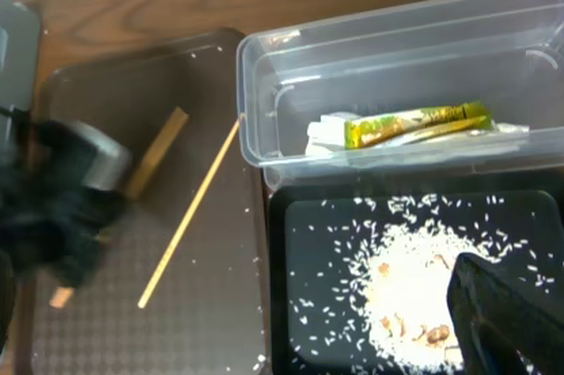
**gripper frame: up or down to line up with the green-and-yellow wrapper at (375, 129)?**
Shift down.

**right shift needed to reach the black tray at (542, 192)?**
Yes.

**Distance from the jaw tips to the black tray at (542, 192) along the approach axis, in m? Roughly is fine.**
0.27 m or so.

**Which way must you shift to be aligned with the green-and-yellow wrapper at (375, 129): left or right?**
Pretty sure it's right.

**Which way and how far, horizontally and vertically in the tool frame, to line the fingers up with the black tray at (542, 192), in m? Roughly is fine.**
Move 0.28 m to the right and 0.15 m down.

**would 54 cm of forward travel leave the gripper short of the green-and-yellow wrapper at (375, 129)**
No.

